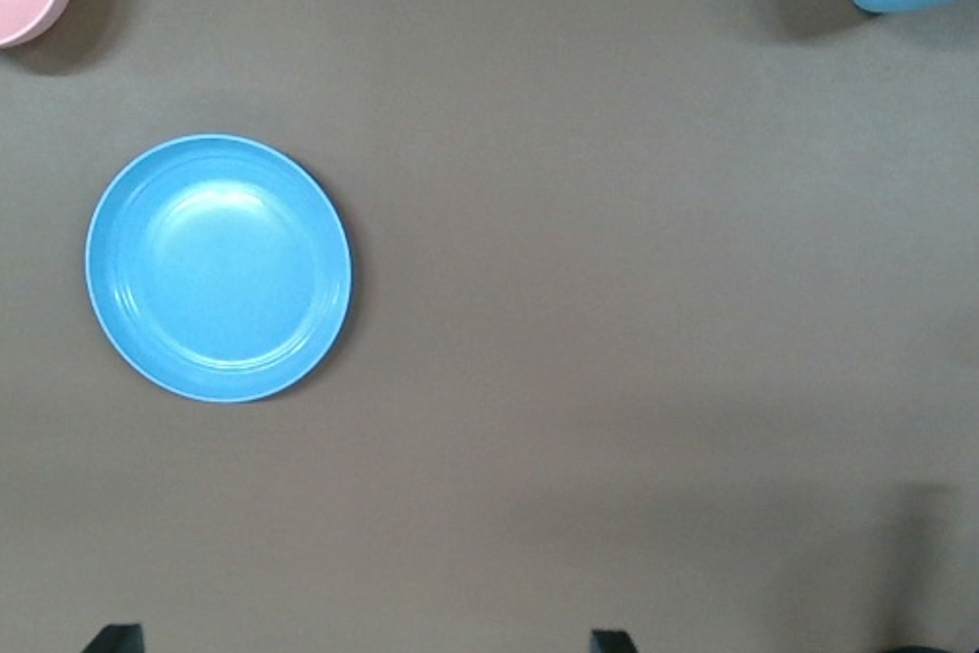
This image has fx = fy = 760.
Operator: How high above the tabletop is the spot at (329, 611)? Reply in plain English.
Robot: Its height is 0 millimeters.
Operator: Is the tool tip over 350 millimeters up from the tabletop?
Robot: Yes
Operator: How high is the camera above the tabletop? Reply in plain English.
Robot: It's 583 millimeters up.
